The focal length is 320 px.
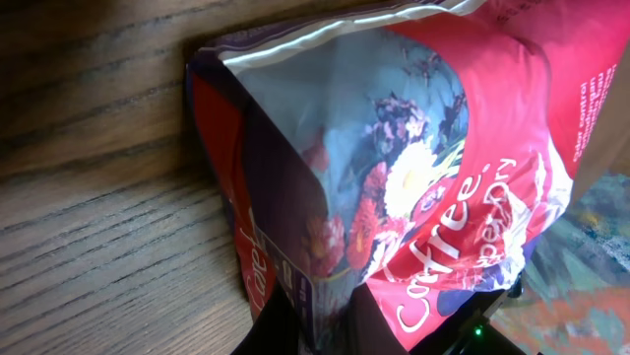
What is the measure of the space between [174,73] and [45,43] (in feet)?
0.079

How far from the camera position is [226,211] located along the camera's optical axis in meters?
0.106

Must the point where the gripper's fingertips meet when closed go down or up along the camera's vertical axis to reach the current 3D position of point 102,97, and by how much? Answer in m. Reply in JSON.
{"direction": "up", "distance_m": 0.052}

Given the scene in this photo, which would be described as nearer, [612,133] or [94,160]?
[94,160]

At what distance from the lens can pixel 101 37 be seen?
0.066 metres

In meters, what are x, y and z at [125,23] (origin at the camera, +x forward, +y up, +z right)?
(0.067, 0.033, -0.040)

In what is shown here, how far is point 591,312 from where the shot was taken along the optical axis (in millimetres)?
876

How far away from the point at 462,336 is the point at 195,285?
370mm

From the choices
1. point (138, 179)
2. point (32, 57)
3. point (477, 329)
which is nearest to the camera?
point (32, 57)

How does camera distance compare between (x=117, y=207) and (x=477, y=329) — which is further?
(x=477, y=329)

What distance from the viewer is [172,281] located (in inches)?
4.29

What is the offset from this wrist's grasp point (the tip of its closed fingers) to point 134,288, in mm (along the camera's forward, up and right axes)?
(6, -1, -57)

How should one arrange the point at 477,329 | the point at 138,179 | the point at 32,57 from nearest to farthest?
the point at 32,57 → the point at 138,179 → the point at 477,329

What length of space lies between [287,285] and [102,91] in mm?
59

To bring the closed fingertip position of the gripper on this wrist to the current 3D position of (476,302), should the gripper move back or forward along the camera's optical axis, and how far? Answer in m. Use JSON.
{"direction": "forward", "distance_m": 0.324}

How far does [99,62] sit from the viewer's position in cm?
6.7

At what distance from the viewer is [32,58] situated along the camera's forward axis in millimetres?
61

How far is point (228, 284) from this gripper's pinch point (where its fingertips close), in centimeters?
4.7

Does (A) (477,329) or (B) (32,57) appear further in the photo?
(A) (477,329)

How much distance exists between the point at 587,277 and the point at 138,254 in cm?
110.9

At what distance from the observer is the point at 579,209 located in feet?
2.614

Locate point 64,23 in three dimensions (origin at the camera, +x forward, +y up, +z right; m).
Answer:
(0.061, 0.030, -0.049)

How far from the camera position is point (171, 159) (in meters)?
0.088

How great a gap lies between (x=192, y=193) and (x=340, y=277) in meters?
0.058

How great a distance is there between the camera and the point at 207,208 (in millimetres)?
103

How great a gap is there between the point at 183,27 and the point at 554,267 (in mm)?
1128

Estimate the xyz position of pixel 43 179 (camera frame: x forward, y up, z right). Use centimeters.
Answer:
(7.2, 0.0, -6.2)
